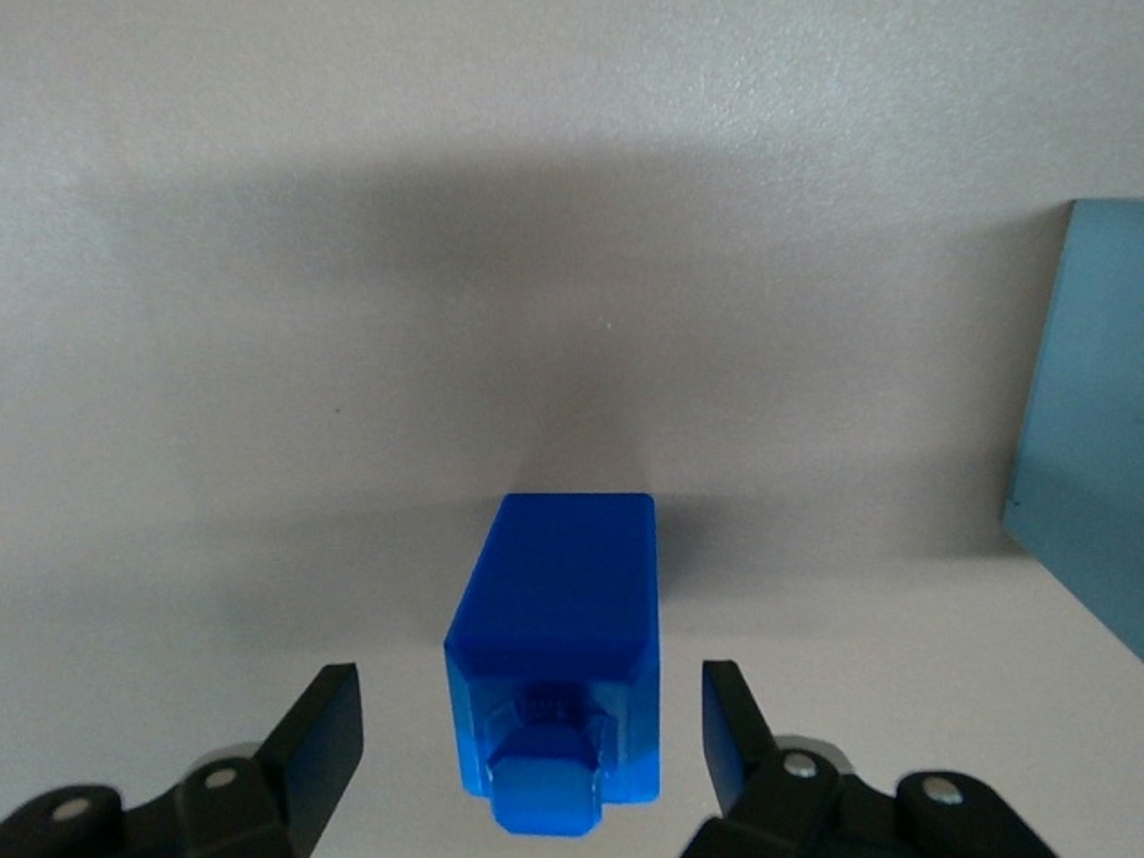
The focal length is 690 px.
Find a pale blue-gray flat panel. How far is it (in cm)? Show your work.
Location: (1089, 463)
Edges: (1073, 204), (1073, 592)
Size in the image = 592 - 204 = 388 px
Real size ≈ 9.5 cm
Distance from the camera = focal length * real size / size in the image = 690 * 9.5 / 388 = 16.9 cm
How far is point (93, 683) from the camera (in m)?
0.248
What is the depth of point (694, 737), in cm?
23.6
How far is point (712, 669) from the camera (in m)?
0.135
